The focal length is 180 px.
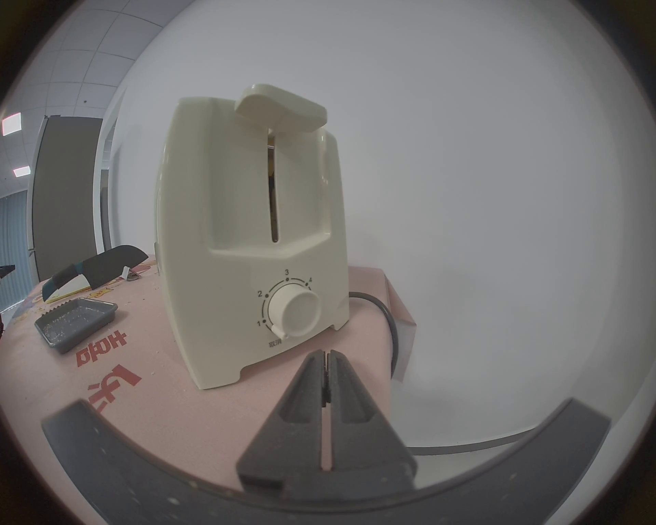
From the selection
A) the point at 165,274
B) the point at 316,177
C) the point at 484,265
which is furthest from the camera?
the point at 484,265

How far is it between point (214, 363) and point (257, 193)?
0.10 meters

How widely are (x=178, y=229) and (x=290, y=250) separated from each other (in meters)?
0.06

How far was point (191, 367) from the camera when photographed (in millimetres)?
70

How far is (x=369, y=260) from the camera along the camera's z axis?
13.43 inches

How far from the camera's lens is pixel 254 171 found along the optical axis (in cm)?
8.7

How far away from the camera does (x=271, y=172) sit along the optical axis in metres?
0.10

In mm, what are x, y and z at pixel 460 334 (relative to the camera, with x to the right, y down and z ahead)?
(279, 153, 305)

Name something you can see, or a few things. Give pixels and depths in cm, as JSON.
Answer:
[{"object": "dial", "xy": [292, 311], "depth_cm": 9.2}]

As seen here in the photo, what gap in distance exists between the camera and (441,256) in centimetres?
29.4

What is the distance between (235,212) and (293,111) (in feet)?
0.19

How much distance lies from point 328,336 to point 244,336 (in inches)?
2.70

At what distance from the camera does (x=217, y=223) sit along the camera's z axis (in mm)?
77

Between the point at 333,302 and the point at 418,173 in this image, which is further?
the point at 418,173

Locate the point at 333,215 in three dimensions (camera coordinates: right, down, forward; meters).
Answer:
(0.004, -0.034, 0.127)

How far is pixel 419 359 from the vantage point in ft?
1.16

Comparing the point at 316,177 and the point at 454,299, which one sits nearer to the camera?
the point at 316,177

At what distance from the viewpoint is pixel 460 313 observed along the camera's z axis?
0.30 metres
